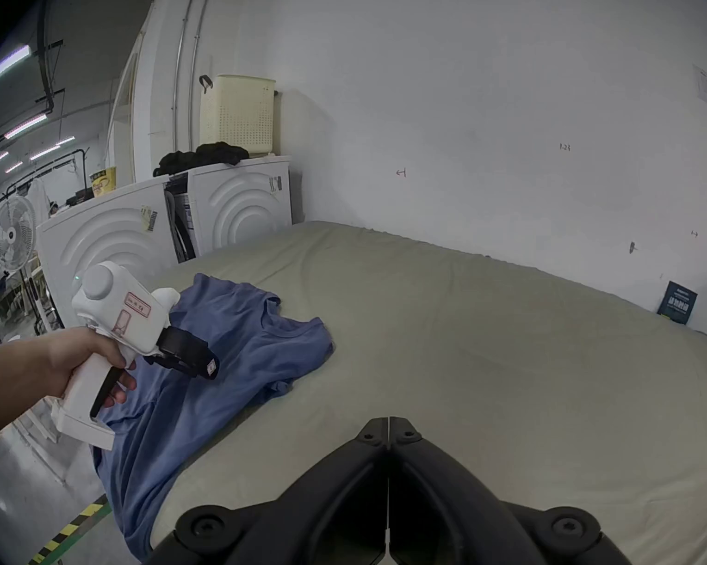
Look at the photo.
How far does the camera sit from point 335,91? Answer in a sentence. The picture puts point 335,91 at a depth of 111 centimetres.
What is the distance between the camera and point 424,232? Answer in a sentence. Point 424,232 has a depth from the camera of 110 centimetres.
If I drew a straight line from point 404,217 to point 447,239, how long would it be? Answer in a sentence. Point 404,217 and point 447,239 are 22 centimetres apart.
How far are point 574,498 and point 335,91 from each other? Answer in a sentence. Point 335,91 lies at a distance from point 574,498 of about 159 centimetres.
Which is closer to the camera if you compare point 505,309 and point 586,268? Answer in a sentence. Between point 505,309 and point 586,268, the lens is nearest to point 505,309.
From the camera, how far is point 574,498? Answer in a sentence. Measured from the camera, point 574,498 is 15 centimetres away.
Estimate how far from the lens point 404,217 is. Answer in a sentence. The z-distance from the camera to point 404,217 is 114 centimetres.
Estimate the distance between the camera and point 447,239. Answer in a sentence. From where the picture was taken, point 447,239 is about 105 centimetres away.
